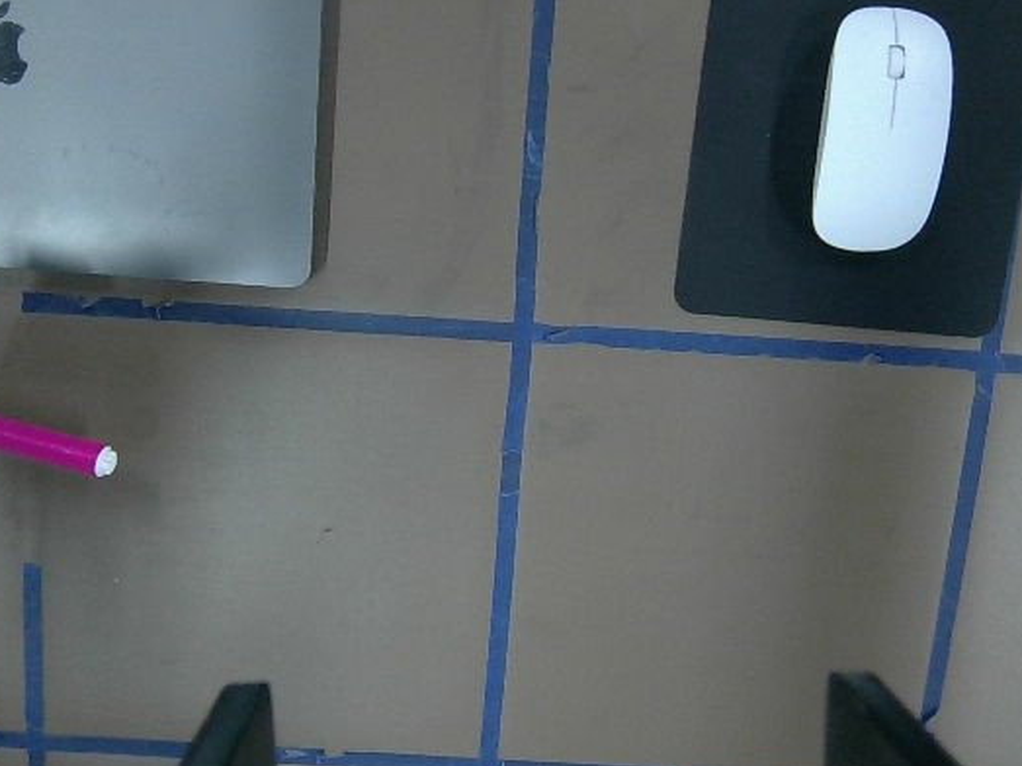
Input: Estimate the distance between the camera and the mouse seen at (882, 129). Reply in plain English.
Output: The image puts the mouse seen at (882, 129) at a depth of 16.5 inches.
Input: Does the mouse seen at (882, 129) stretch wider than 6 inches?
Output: No.
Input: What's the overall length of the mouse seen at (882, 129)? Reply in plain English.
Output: Physically, the mouse seen at (882, 129) is about 4.4 inches in length.
